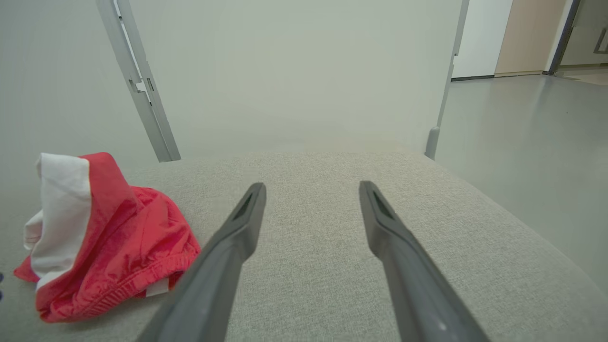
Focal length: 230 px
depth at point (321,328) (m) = 0.20
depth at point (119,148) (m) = 0.74
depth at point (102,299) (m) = 0.18
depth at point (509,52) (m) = 2.97
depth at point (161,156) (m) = 0.78
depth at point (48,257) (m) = 0.18
